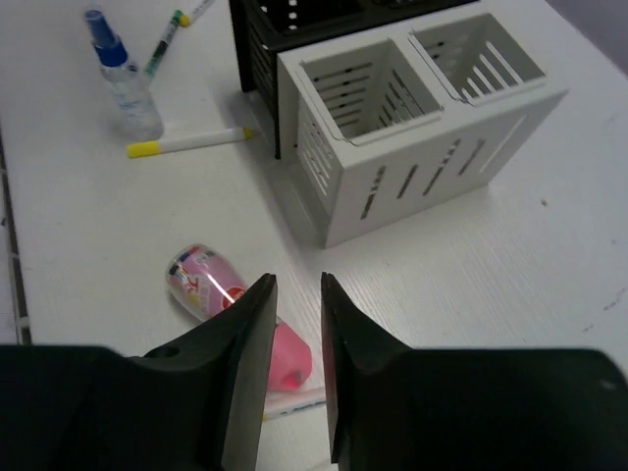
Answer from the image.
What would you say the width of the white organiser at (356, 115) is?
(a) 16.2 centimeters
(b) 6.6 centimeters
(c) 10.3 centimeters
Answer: (a)
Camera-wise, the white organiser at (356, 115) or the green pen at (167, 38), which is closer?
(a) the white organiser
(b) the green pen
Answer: (a)
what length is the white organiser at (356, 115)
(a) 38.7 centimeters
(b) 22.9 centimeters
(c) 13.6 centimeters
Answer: (b)
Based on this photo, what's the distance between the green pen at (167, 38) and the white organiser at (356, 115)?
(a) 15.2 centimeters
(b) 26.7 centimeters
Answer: (b)
